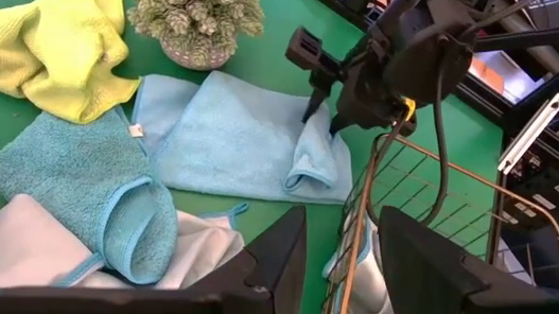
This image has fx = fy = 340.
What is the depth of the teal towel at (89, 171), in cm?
31.9
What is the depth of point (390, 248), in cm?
9.0
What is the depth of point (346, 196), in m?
0.420
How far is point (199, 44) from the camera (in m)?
0.372
